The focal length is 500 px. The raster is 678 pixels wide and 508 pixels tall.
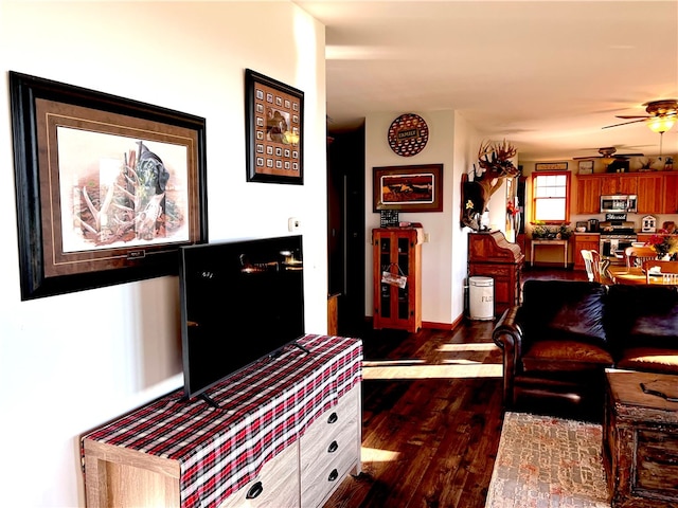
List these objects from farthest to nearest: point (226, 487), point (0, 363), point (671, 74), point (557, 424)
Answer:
1. point (671, 74)
2. point (557, 424)
3. point (226, 487)
4. point (0, 363)

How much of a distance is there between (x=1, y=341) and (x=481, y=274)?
6.06 meters

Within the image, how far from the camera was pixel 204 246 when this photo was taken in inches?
73.2

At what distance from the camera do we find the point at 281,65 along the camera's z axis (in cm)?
271

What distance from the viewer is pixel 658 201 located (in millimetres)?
10625

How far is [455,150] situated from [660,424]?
4.03 meters

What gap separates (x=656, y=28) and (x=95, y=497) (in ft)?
12.6

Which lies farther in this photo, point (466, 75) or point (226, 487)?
point (466, 75)

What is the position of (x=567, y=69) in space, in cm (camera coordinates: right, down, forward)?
(186, -150, 411)

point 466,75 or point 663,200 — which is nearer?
point 466,75

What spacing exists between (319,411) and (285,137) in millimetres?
1429

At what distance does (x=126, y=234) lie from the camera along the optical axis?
1764 mm

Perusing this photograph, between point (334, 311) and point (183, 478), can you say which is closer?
point (183, 478)

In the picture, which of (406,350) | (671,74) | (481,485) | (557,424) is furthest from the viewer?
(406,350)

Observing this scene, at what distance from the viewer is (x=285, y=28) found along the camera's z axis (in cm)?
273

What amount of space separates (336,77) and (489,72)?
50.5 inches

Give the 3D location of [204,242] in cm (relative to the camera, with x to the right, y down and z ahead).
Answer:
(-57, -5, 213)

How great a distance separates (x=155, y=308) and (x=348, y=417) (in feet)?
3.97

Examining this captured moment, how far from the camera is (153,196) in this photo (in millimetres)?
1860

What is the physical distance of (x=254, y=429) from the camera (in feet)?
5.86

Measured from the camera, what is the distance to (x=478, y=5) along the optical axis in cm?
279

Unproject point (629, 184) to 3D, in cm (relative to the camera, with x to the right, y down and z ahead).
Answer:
(624, -149, 1083)

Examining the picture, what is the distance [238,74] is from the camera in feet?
7.73
